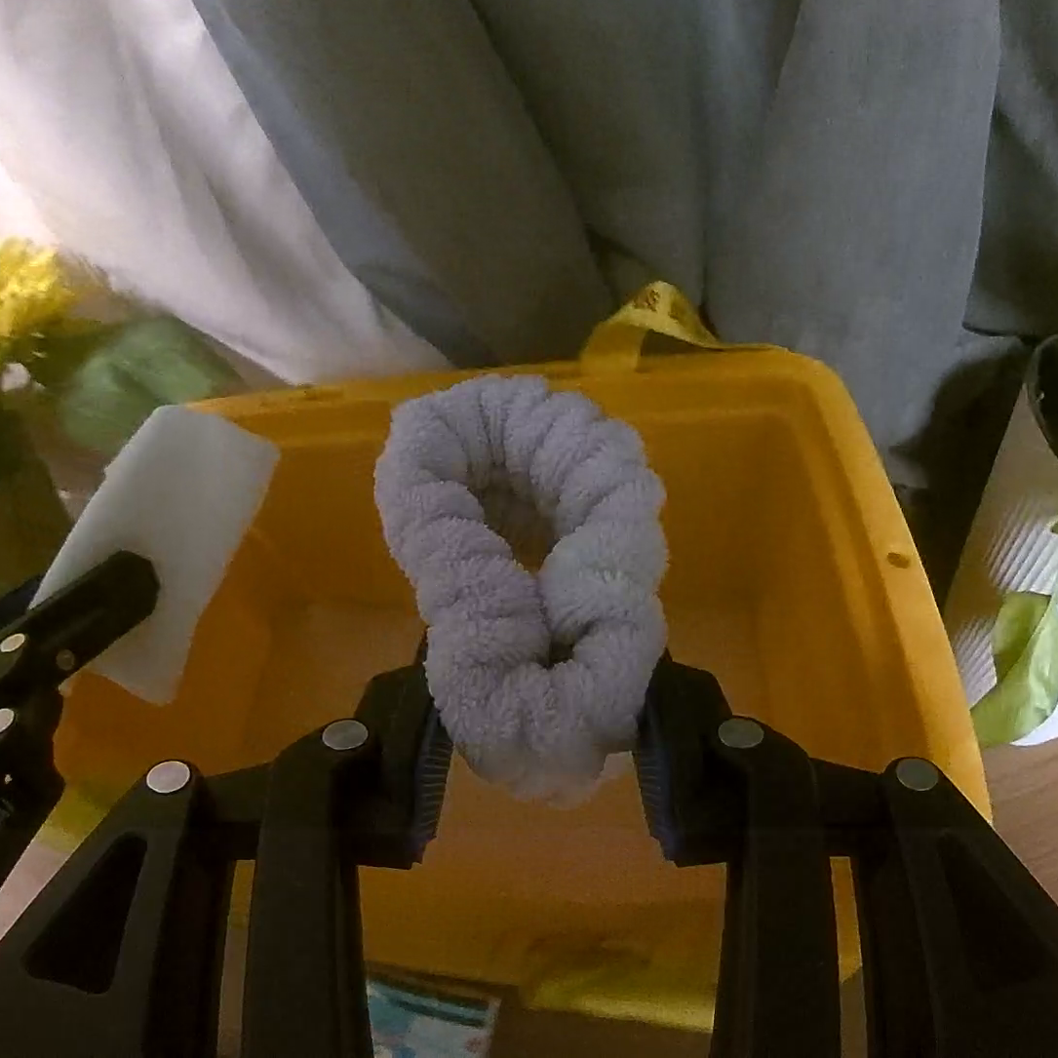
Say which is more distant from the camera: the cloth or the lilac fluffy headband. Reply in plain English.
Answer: My answer is the cloth.
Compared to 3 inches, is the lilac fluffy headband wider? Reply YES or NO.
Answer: NO
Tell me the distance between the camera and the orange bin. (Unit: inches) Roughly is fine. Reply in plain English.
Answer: Close to 7 inches.
